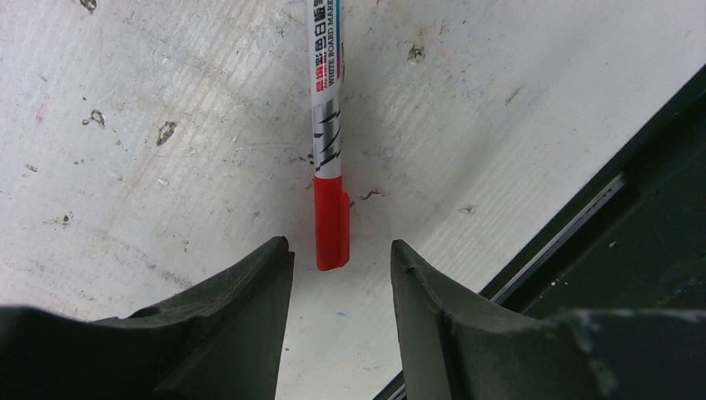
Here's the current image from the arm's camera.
If I'm looking through this camera, how far away is pixel [287, 22]? I need it in centimetres. About 12.0 cm
Between pixel [414, 346] and pixel [94, 222], which is nearer the lens? Pixel [414, 346]
Which one's further back, pixel [508, 205] or pixel [383, 47]? Pixel [508, 205]
How far away from the viewer does pixel [241, 326] sit? I need it in centimetres. About 8.5 cm
How far away from the viewer does pixel [616, 252] sit? I need it in centimetres. About 17.7 cm
Find the real distance, not the image one, between pixel [287, 22] and pixel [414, 346]. I need it in centimetres. About 10.8 cm
